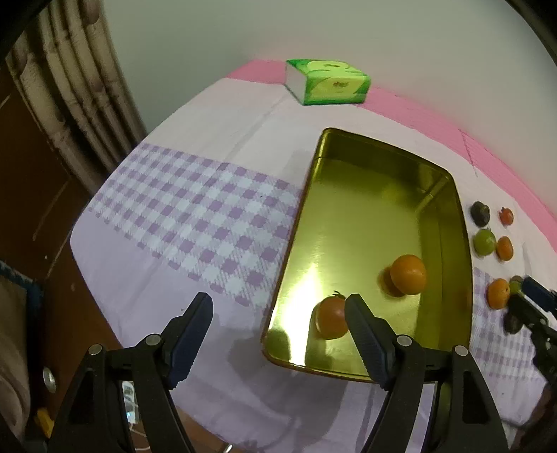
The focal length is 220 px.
[request] Which one is more in the foreground, the gold tray seen at (450, 245) or the surface at (410, 168)?
[reply] The gold tray seen at (450, 245)
[request] how far away is the surface at (250, 77) from the camera in this shot
No need to be exact.
[reply] Roughly 40 centimeters
[request] Compare the depth of the surface at (112, 309) and the surface at (176, 185). Which is farther?
[reply] The surface at (176, 185)
[request] i need the depth for the surface at (167, 171)
No need to be exact.
[reply] Roughly 25 centimeters
[request] distance the surface at (394, 111) and the surface at (167, 171)
No need to be exact.
[reply] Roughly 43 centimeters
[request] What's the as-the-crow-flies distance from the gold tray seen at (450, 245) to the surface at (229, 330)? No need to be exact.
[reply] Roughly 24 centimeters
[request] Which sits closer to the camera, the surface at (394, 111) or the surface at (229, 330), in this frame?
[reply] The surface at (229, 330)
